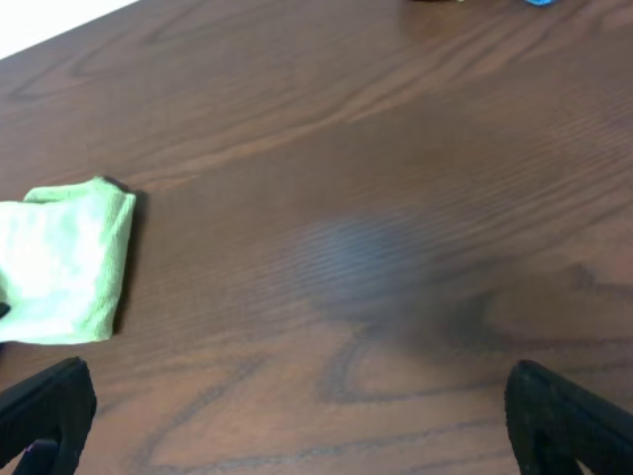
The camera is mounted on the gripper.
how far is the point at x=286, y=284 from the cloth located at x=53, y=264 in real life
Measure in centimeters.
19.7 cm
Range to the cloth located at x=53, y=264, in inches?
13.4 in
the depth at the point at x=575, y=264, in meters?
0.280 m
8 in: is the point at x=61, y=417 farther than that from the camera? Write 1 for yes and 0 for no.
0
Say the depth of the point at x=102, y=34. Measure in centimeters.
55.3 cm
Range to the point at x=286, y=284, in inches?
12.5 in
